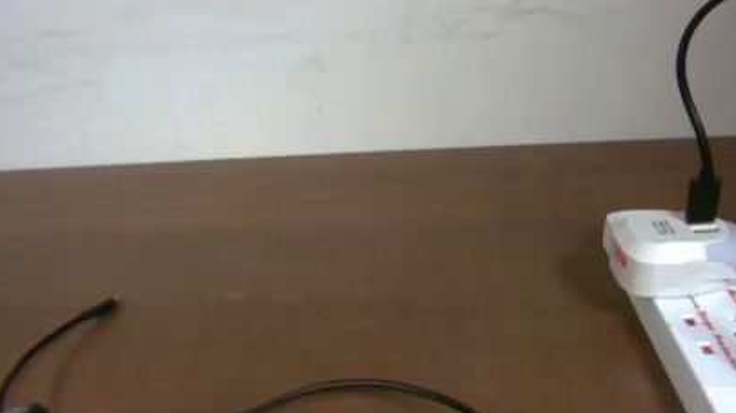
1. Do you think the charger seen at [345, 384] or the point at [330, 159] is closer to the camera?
The charger seen at [345, 384]
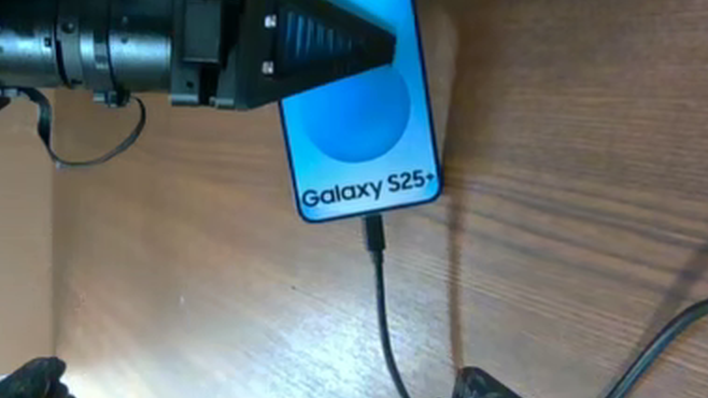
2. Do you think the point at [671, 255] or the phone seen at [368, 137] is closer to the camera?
The point at [671, 255]
